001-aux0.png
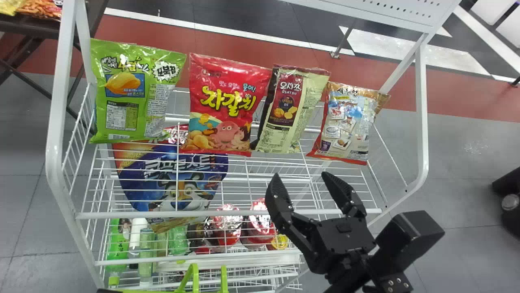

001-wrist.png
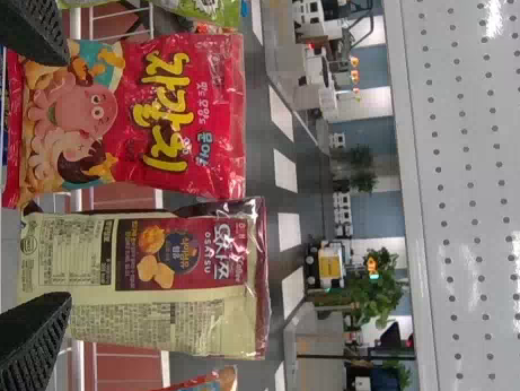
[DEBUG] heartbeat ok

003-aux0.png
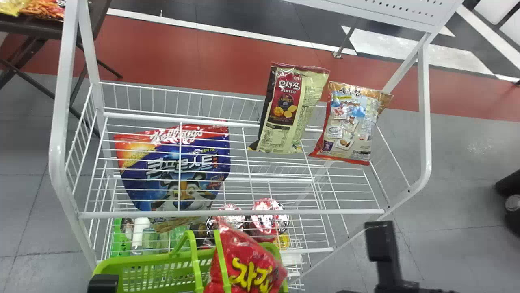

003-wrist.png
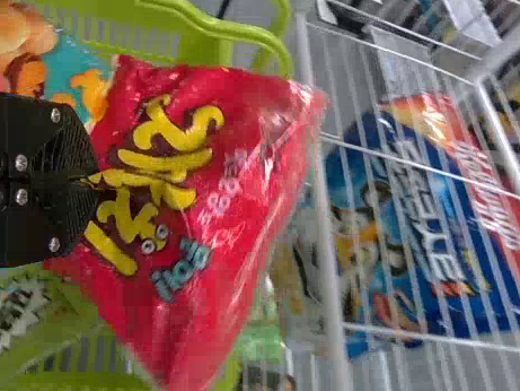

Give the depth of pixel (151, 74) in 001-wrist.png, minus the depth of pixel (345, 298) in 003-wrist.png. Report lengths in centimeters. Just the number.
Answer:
-10.0
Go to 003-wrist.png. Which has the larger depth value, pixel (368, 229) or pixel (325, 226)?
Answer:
pixel (368, 229)
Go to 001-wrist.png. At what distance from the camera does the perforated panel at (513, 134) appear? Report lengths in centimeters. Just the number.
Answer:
38.8
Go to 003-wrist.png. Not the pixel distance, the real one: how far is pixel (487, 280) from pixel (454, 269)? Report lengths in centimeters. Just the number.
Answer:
3.0
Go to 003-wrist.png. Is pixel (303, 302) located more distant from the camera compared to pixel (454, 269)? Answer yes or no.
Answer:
yes
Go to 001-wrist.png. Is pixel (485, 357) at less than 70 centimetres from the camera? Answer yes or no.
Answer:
yes
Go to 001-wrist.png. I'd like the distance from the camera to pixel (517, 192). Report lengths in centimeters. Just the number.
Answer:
38.5
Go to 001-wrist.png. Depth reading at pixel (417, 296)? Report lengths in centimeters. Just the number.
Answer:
39.7
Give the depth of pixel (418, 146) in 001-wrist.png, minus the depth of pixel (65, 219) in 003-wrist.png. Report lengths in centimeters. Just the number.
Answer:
25.1
